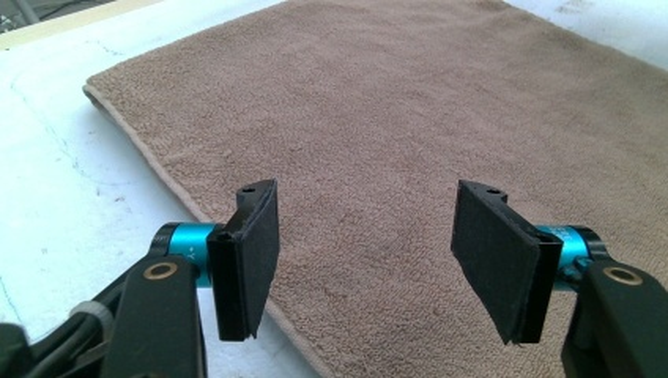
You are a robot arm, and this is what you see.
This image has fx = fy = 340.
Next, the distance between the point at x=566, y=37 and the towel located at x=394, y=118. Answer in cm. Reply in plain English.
Going straight from the point at x=566, y=37 to the towel located at x=394, y=118 covers 19.5 cm.
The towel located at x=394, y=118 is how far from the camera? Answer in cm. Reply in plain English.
Looking through the camera, the towel located at x=394, y=118 is about 23.3 cm away.
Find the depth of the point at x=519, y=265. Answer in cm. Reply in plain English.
Looking through the camera, the point at x=519, y=265 is about 7.2 cm away.
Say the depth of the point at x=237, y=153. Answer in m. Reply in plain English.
The point at x=237, y=153 lies at roughly 0.210 m from the camera.
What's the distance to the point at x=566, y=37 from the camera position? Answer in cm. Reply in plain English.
The range from the camera to the point at x=566, y=37 is 29.7 cm.
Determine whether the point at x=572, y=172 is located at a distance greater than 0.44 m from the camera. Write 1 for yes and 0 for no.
0
